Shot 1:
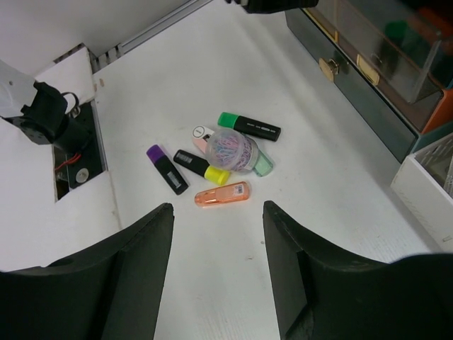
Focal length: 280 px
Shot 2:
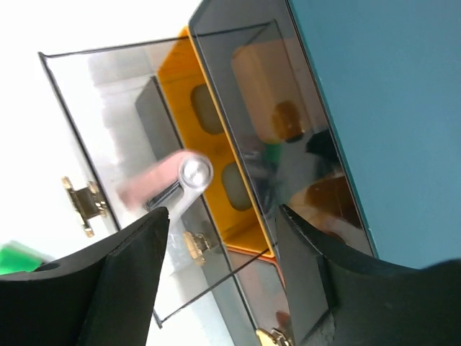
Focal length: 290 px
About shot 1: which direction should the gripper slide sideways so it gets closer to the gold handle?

right

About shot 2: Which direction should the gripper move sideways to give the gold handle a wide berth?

right

